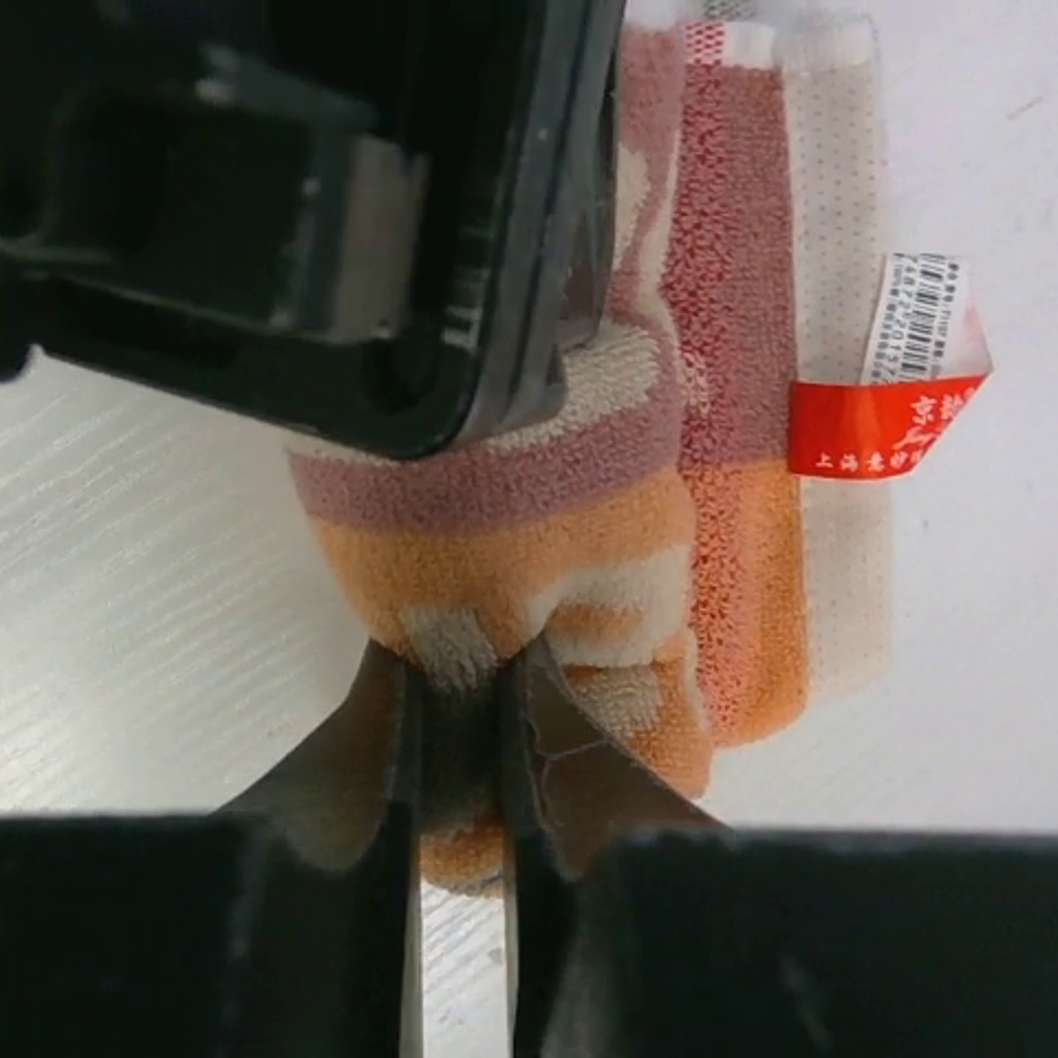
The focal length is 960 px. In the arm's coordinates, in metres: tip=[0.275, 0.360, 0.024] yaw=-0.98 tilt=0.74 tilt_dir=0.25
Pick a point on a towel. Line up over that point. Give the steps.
Towel: pixel (620, 534)
Going straight down, the gripper lands at: (438, 610)
Error right in the image ≈ 0.012 m
Error up in the image ≈ 0.022 m
Image right, in the arm's axes = (cos(yaw), sin(yaw)) = (cos(-0.98), sin(-0.98)) = (0.557, -0.830)
Image up, in the arm's axes = (-sin(yaw), cos(yaw)) = (0.830, 0.557)
Move = error right · image right + error up · image up = 0.012 · (0.557, -0.830) + 0.022 · (0.830, 0.557) = (0.025, 0.002) m
Goal = tip + move = (0.275, 0.360) + (0.025, 0.002) = (0.300, 0.362) m
Distance to move = √(0.025² + 0.002²) = 0.025 m
Lined up before moving (within 0.02 m)? 0.025 ≥ 0.02, so no
